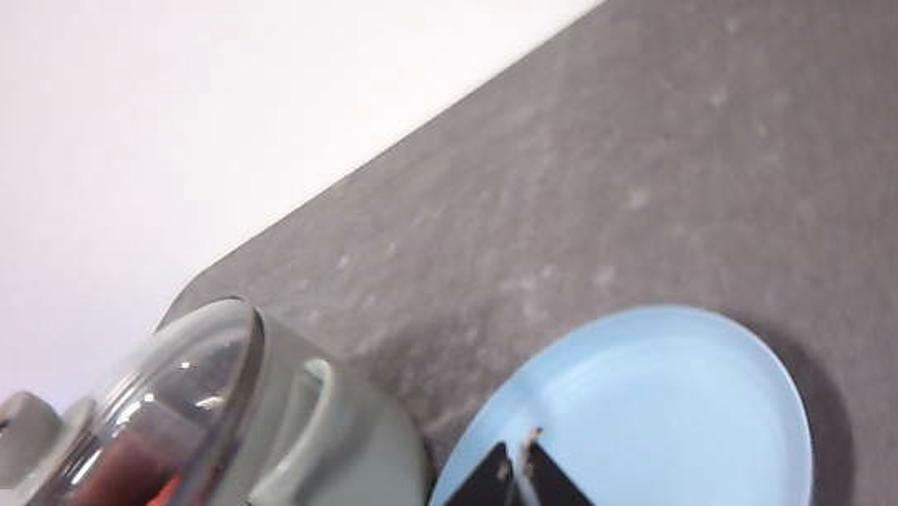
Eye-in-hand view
If the lid located at column 80, row 490 switched sides relative to the gripper, would it end up on the camera's left?
no
Seen from the wrist camera, if the gripper carried a box over to the lid located at column 80, row 490, which way would the gripper move, right or left?
left
The plate located at column 664, row 406 gets reached by a sideways scan starting at the image centre if the scan goes which way, right or left?
right
